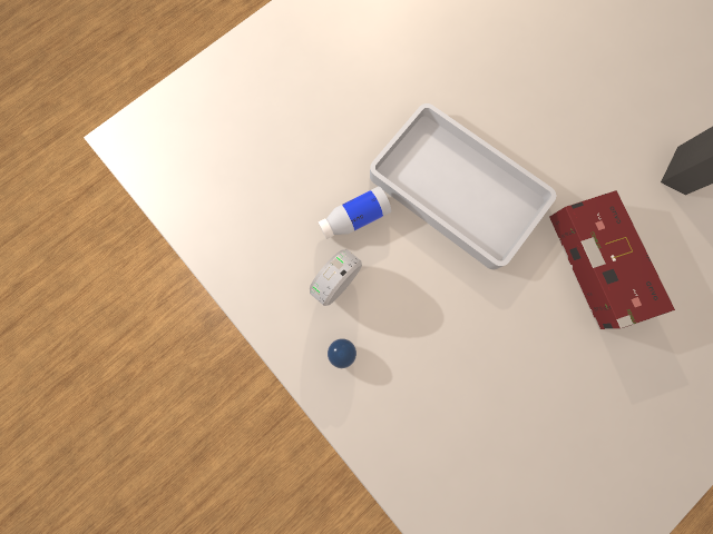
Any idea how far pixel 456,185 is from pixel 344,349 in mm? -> 319
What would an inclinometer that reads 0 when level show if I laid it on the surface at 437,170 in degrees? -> 0
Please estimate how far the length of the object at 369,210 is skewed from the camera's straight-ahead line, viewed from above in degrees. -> 66
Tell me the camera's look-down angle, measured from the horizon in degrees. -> 79
